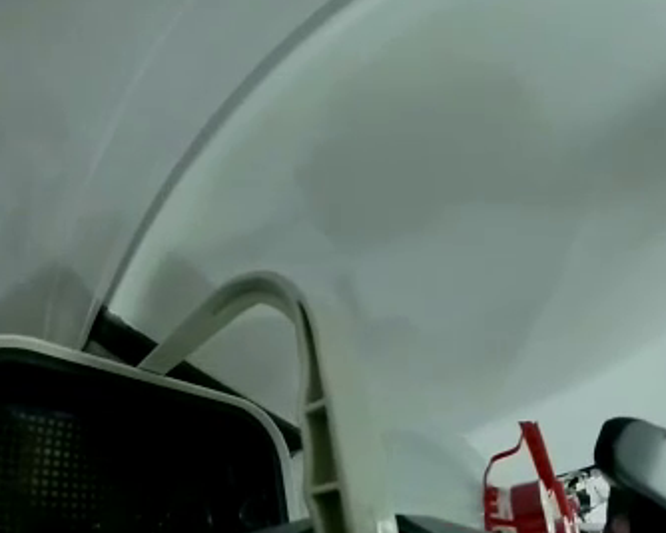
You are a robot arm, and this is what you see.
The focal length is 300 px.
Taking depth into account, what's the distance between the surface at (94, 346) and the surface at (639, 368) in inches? Approx. 33.6 in
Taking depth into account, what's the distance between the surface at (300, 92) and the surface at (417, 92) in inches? Approx. 3.4 in
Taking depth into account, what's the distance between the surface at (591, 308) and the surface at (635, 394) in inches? Approx. 11.1 in
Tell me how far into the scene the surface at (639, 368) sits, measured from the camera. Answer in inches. Approx. 12.7 in
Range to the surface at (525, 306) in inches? Approx. 11.9 in
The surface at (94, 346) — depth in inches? Approx. 15.4 in
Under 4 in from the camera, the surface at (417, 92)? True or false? False
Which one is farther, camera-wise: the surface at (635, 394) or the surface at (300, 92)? The surface at (635, 394)
